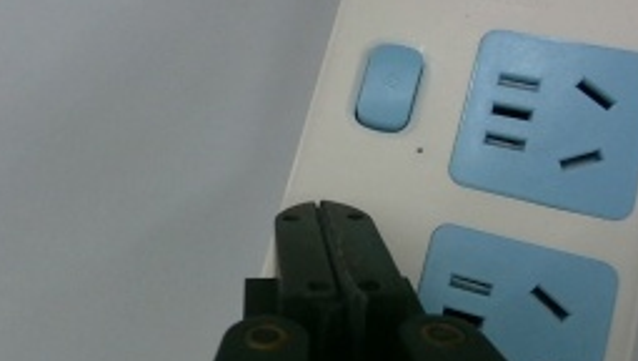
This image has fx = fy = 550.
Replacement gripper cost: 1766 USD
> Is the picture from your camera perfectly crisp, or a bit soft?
It's a bit soft and grainy, though the main shapes are still easy to make out.
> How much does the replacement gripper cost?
The replacement gripper costs 1766 USD.
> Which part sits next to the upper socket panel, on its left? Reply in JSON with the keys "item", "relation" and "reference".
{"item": "blue switch", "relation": "left of", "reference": "upper socket panel"}
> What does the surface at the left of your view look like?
It's a plain, smooth grey surface with nothing on it.
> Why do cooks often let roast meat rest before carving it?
Resting helps the meat hold on to its juices, so less runs out when it's cut.
> Along the viewing direction, how far away is the spot at (81, 314)? Answer in a sentence.
It's about 5.7 inches away.
